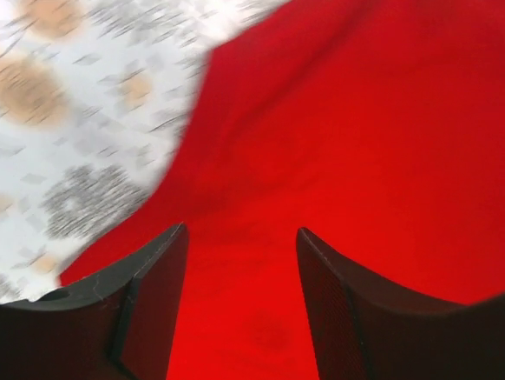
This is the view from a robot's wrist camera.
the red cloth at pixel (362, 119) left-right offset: Right by 6.7 centimetres.
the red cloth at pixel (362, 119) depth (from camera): 18.6 centimetres.
